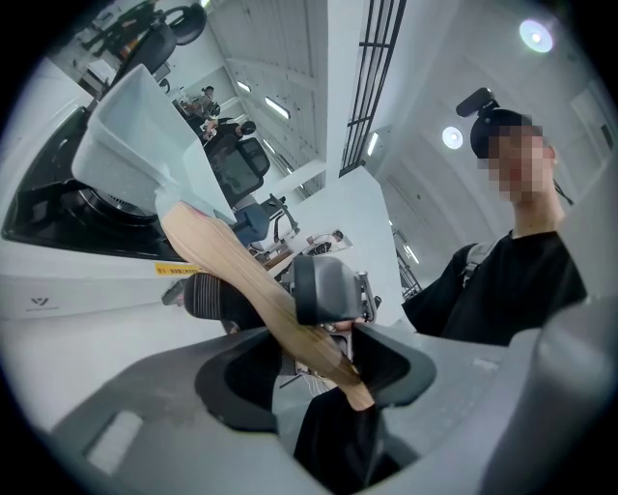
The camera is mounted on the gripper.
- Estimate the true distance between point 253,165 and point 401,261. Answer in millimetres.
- Around 5946 millimetres
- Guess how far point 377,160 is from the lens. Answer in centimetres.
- Around 478.1 centimetres
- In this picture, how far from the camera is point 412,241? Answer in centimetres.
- Around 627.3 centimetres
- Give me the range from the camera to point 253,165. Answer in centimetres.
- Around 111.2 centimetres
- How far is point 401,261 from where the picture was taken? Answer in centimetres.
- Around 525.5 centimetres
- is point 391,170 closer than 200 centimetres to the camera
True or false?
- False
